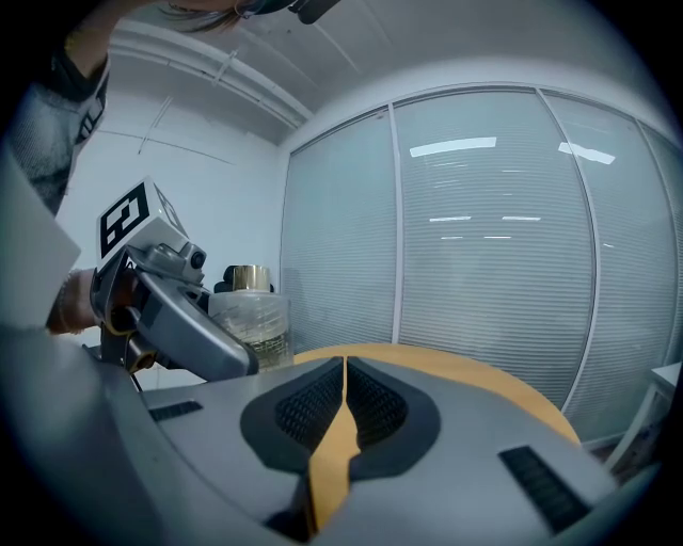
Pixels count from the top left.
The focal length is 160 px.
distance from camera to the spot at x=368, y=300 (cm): 94.5
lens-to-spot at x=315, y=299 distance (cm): 118.8
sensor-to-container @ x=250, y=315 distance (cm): 9.4
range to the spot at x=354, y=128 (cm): 99.9
